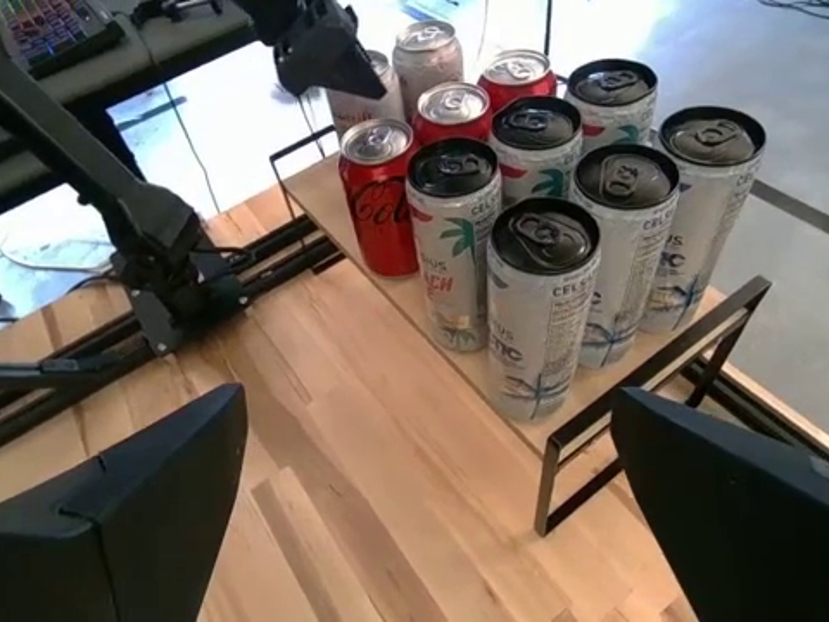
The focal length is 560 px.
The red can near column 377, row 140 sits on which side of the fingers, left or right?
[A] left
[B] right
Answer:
[A]
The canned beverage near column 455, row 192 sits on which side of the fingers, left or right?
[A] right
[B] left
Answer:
[A]
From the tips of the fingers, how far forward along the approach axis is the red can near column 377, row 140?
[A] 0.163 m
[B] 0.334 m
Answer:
[B]
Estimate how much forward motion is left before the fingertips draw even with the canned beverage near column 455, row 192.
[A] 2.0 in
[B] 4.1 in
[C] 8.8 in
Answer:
[C]
